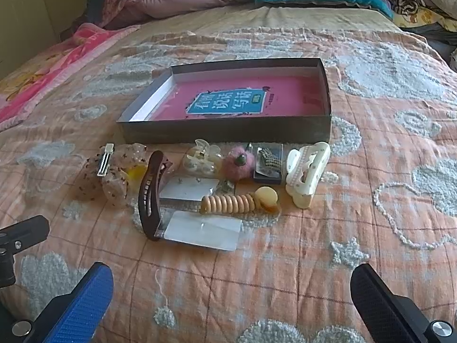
A hand reaching in from which edge of the photo is less likely to knock the shallow dark box at (138,127), left or right?

right

If the robot grabbed at the view's centre and missed the shallow dark box at (138,127), which way should the next attempt move, left or right?

left

